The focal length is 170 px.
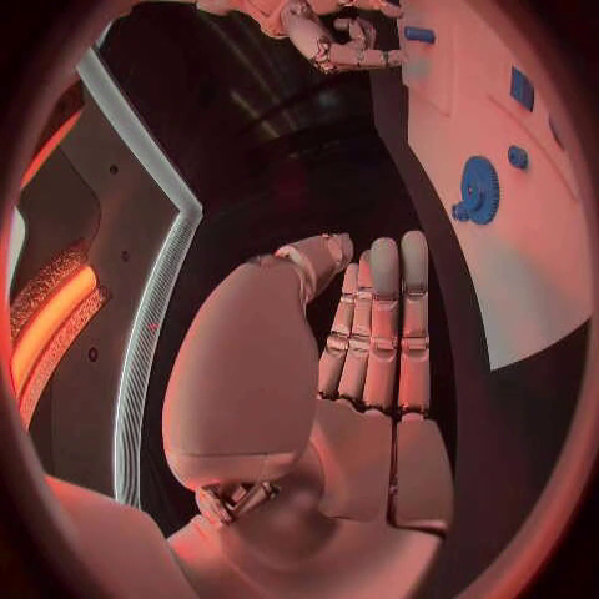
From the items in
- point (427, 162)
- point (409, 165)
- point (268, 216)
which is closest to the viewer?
point (427, 162)

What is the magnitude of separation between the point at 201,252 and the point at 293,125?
3.389 feet

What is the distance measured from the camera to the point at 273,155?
1074mm

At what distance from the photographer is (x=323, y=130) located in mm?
866

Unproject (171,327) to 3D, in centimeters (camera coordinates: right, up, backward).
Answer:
(-103.4, -18.0, -111.2)

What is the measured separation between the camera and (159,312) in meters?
1.154

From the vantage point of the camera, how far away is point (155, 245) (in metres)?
1.179

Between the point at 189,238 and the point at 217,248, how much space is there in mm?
613

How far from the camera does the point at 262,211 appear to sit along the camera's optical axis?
3.306 ft

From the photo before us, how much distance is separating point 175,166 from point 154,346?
1440 millimetres

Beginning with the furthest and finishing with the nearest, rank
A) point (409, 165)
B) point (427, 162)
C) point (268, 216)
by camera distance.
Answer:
point (268, 216)
point (409, 165)
point (427, 162)

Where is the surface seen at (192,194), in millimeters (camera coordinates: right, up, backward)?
(-1149, 900, -1448)

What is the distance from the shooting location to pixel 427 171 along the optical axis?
22.7 centimetres

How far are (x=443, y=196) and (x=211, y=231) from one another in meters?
1.478

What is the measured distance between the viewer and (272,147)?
3.382 ft

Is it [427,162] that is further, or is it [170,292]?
[170,292]

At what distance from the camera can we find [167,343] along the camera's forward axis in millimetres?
1077

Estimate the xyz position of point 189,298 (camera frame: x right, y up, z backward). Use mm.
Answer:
(-834, 4, -1101)

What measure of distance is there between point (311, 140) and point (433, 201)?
1010 mm

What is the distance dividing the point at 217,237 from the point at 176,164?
98.2cm

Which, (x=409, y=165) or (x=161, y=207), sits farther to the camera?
(x=161, y=207)

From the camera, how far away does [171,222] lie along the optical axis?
51.17 inches

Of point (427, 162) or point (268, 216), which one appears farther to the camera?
point (268, 216)
